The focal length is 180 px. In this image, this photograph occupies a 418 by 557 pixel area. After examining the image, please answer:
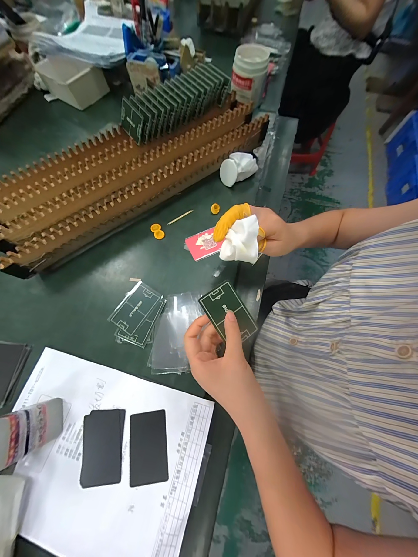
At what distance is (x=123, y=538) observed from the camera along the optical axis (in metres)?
0.235

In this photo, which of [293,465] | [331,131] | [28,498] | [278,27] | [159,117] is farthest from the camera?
[331,131]

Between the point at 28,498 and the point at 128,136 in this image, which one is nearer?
the point at 28,498

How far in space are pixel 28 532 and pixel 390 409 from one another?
0.458 meters

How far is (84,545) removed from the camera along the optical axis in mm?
234

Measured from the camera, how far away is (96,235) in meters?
0.362

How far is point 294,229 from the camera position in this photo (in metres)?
0.282

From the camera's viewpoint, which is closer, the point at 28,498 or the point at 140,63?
the point at 28,498

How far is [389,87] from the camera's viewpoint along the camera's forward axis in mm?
1452

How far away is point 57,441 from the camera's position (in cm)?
27.1

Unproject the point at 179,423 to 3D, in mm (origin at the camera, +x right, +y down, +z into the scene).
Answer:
(-44, 220, 278)

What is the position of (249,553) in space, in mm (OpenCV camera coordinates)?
(175, 1201, 798)

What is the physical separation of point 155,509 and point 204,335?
0.241 m

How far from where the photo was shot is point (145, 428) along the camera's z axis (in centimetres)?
27.5

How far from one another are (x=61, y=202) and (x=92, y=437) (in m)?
0.388

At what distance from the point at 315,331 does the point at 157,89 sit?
548 mm

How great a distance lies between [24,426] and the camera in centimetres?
22.3

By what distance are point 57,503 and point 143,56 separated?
88.6cm

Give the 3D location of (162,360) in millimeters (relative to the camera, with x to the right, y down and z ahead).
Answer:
(-77, 136, 303)

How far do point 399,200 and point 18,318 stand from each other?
75.83 inches

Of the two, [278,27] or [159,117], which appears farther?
[278,27]

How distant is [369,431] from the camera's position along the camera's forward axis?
17.8 centimetres

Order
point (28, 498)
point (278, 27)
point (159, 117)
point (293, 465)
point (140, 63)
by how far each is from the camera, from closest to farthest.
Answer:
point (293, 465) < point (28, 498) < point (159, 117) < point (140, 63) < point (278, 27)
